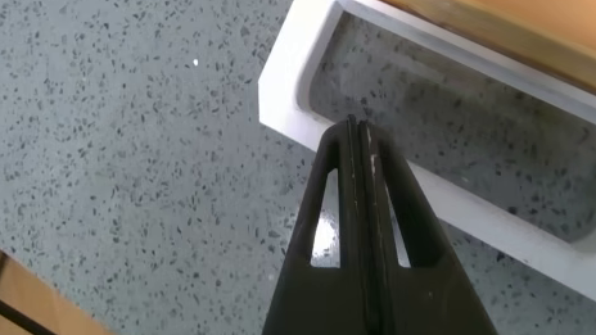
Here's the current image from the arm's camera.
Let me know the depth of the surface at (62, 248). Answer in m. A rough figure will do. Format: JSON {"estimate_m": 0.23}
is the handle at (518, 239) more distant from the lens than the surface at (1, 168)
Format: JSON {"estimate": false}
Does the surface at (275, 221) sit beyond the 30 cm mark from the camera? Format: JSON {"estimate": false}
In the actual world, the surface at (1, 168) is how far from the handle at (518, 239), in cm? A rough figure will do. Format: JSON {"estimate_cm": 26}
